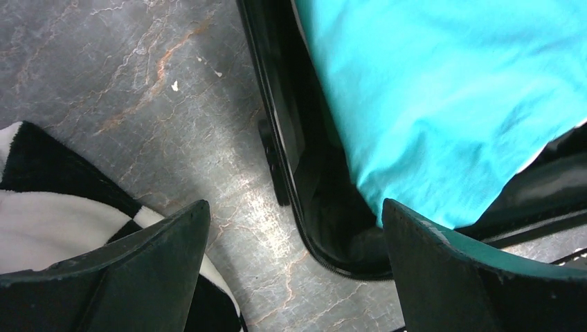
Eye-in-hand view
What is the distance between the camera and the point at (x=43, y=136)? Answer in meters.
0.302 m

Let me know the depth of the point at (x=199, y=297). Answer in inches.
11.5 in

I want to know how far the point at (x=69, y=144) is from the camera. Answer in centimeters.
31.4 cm

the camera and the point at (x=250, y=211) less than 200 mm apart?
nope

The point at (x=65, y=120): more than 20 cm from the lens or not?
yep

